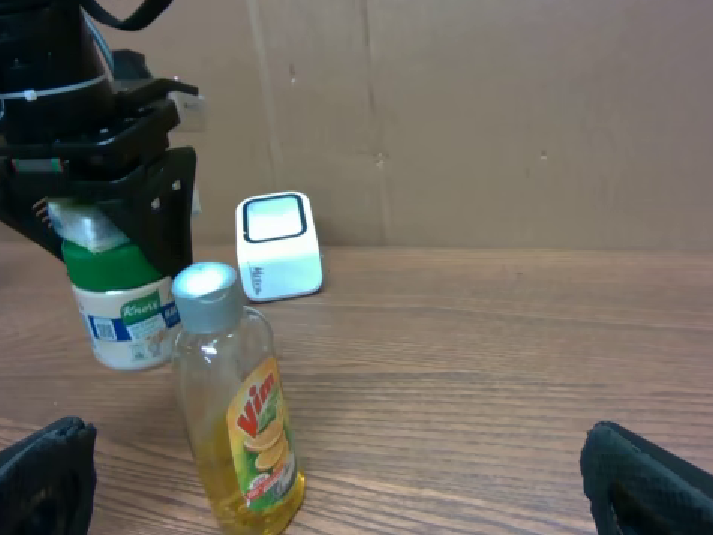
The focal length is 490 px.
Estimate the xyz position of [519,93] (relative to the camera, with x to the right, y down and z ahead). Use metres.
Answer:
(0.179, -0.192, 0.536)

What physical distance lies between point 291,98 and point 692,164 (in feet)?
1.520

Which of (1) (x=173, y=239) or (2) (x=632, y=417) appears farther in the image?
(2) (x=632, y=417)

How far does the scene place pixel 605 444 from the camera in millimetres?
88

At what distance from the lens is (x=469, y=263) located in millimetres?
584

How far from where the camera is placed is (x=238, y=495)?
0.868 ft

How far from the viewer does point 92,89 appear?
23.7 cm

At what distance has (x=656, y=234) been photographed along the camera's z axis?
56.1 cm

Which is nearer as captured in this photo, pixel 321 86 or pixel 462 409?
pixel 462 409

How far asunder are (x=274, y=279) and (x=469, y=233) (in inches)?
10.09

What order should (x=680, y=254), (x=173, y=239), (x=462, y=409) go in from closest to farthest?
1. (x=173, y=239)
2. (x=462, y=409)
3. (x=680, y=254)

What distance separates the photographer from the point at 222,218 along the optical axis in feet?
2.364

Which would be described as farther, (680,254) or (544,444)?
(680,254)

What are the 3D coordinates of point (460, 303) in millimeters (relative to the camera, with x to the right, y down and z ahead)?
(107, 37, 502)

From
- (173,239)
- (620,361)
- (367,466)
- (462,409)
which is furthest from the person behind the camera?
(620,361)

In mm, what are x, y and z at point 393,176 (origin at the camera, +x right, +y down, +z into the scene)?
(47, -116, 619)

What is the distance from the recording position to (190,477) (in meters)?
0.330

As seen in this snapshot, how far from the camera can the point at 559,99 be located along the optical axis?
0.528 metres

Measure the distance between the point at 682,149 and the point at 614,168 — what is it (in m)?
0.066

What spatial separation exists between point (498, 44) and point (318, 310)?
1.131 ft

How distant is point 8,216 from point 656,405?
43.4cm

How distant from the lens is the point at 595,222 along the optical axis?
574 millimetres

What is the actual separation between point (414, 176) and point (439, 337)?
24.1 cm
